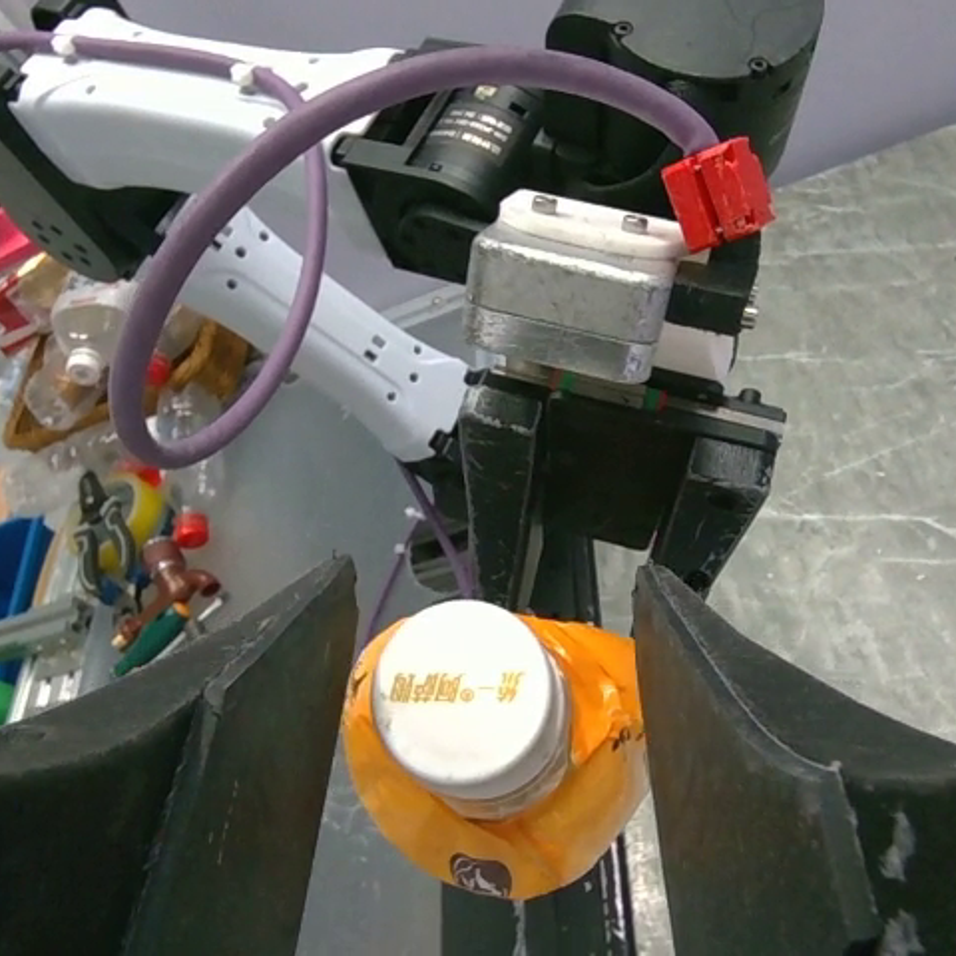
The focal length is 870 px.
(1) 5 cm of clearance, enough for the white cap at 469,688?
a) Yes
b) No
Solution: a
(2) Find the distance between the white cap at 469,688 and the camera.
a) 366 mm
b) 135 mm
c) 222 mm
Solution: b
